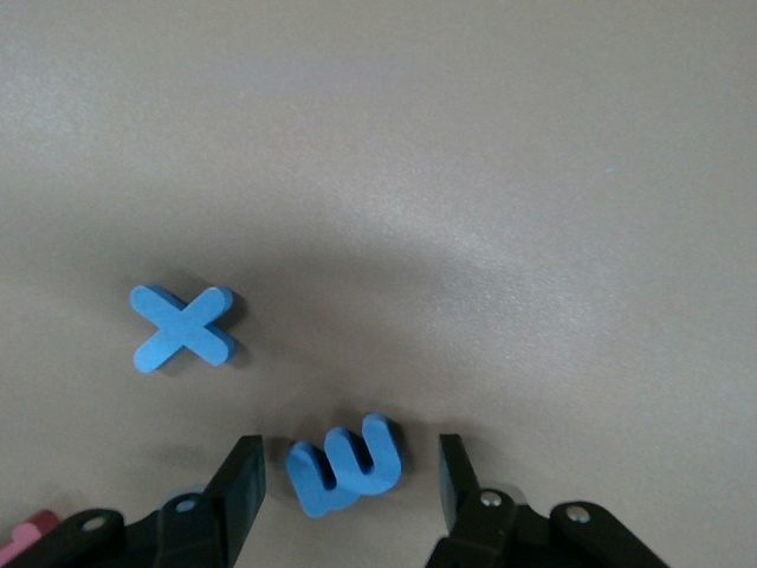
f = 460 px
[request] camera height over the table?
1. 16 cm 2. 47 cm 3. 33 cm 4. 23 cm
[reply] 1
